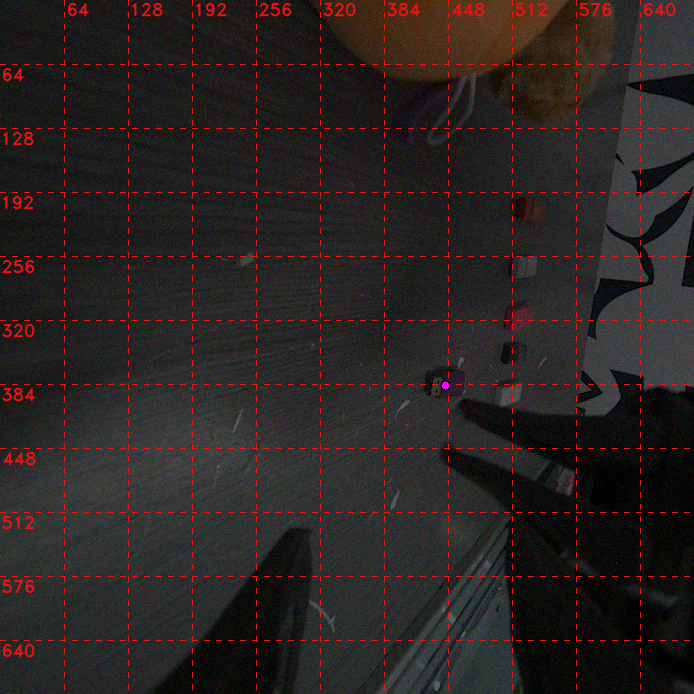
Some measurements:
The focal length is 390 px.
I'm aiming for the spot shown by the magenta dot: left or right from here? Right
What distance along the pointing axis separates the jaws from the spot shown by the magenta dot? 16.2 centimetres
